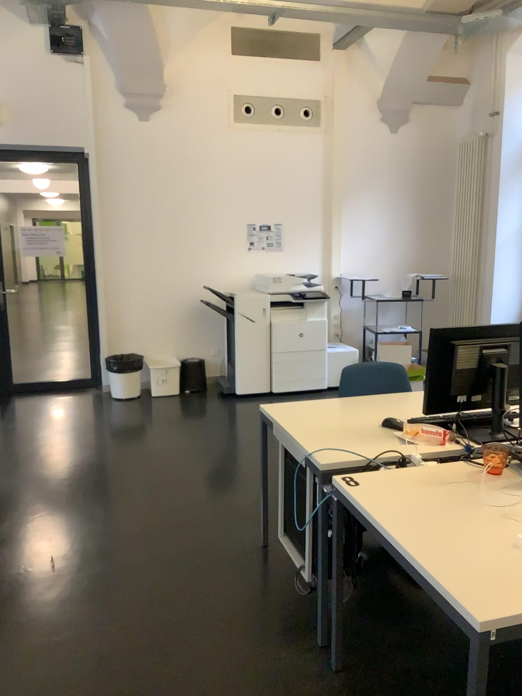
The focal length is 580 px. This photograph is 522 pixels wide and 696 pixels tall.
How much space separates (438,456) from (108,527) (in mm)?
1854

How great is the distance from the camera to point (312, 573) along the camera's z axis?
7.63 ft

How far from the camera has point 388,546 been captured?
1577 mm

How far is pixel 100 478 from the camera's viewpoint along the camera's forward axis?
3742mm

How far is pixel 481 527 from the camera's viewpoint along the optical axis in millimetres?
1608

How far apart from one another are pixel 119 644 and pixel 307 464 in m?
0.99

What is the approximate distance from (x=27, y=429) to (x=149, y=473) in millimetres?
1438

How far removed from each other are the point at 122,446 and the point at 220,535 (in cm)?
155

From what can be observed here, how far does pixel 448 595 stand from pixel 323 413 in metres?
1.39

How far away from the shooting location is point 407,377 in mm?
3283

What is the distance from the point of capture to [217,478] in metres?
3.75

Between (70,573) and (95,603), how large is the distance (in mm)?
283

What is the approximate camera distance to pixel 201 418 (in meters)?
4.97

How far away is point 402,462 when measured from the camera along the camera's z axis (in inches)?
82.6

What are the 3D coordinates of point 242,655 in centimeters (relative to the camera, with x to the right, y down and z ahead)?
(-7, 117, 216)

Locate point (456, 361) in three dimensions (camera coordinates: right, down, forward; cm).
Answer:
(79, 8, 232)

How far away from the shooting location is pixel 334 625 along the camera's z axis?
6.98ft

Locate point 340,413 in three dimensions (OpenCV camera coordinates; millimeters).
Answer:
(367, 335, 2674)
